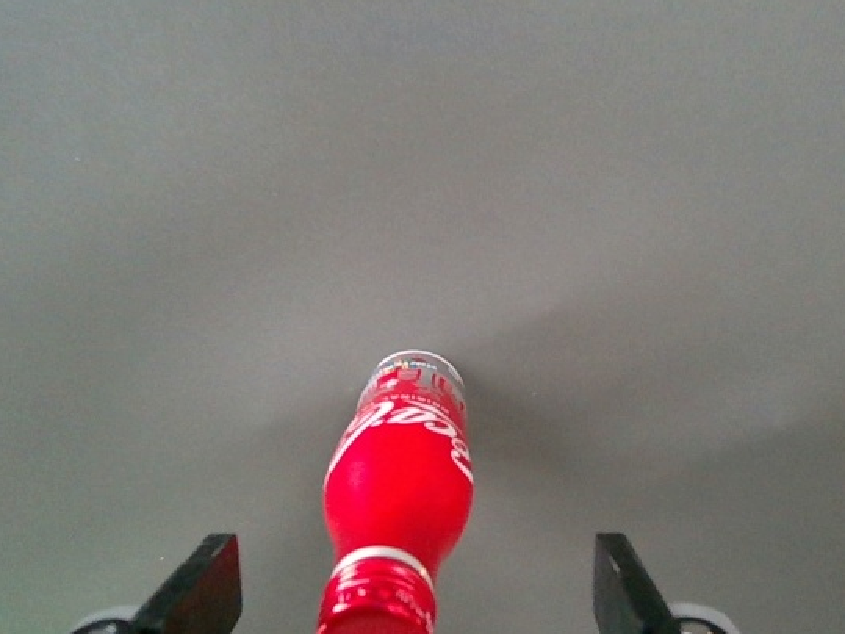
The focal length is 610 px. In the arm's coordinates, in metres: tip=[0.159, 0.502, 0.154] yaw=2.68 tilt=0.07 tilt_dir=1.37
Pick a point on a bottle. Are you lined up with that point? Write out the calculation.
Bottle: at (398, 501)
Where the gripper would land: (410, 544)
Offset right in the picture ~ -0.004 m
Offset up in the picture ~ 0.005 m
Picture right, in the arm's axes = (cos(yaw), sin(yaw)) = (cos(2.68), sin(2.68)) = (-0.895, 0.445)
Picture up, in the arm's axes = (-sin(yaw), cos(yaw)) = (-0.445, -0.895)
Move = offset right * picture right + offset up * picture up = -0.004 * (-0.895, 0.445) + 0.005 * (-0.445, -0.895) = (0.001, -0.006) m
Target = tip + move = (0.159, 0.502) + (0.001, -0.006) = (0.160, 0.496) m
Length of the move = sqrt(0.001**2 + (-0.006)**2) = 0.006 m
Lined up (within 0.02 m)? 0.006 < 0.02, so yes
